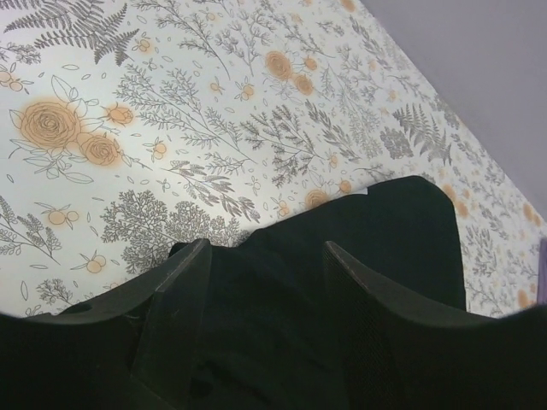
The lateral shift required before the jaws line up with the floral cloth located at <167, 121> is 9.6 centimeters left.
Measured from the fingertips, the black cloth located at <267, 354> is 21.7 centimeters away.
Ignoring sideways offset, the floral cloth located at <167, 121> is ahead of the fingertips along the gripper's pointing direction by 19.1 centimeters.
